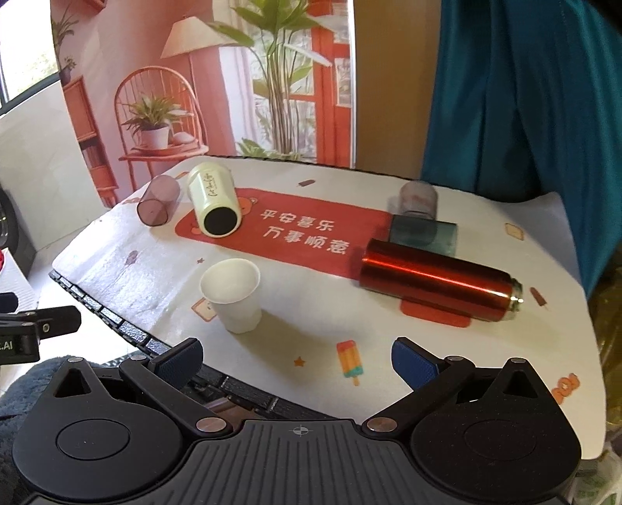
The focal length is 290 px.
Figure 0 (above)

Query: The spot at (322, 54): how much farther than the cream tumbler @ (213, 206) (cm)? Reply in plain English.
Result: by 20.8 cm
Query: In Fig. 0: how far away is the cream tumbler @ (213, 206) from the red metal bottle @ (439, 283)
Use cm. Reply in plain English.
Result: That's roughly 32.6 cm.
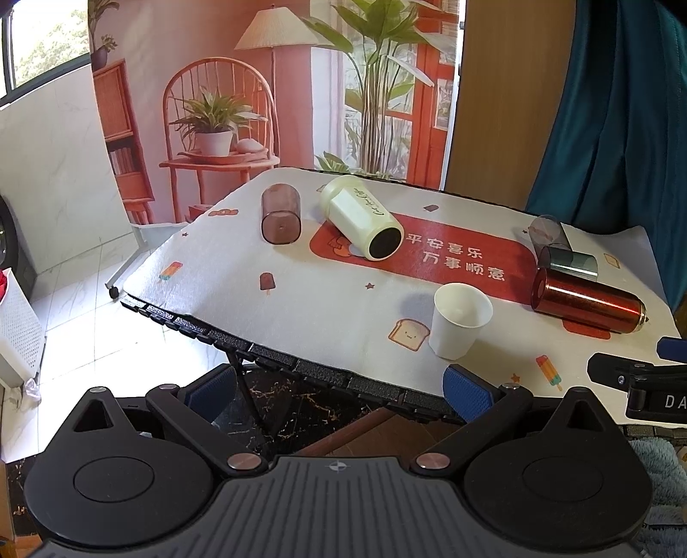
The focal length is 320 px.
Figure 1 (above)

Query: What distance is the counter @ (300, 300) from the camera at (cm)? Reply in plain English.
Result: Depth: 40.8 cm.
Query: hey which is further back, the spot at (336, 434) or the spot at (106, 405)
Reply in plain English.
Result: The spot at (336, 434) is the more distant one.
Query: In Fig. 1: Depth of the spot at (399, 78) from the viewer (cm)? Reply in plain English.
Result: 69.3 cm from the camera.
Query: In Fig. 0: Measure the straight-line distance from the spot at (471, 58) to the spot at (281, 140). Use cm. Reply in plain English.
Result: About 61.5 cm, straight-line.
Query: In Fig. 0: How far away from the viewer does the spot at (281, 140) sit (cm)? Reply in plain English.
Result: Looks like 83.2 cm.
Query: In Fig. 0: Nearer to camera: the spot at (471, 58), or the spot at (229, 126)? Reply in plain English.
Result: Going with the spot at (471, 58).
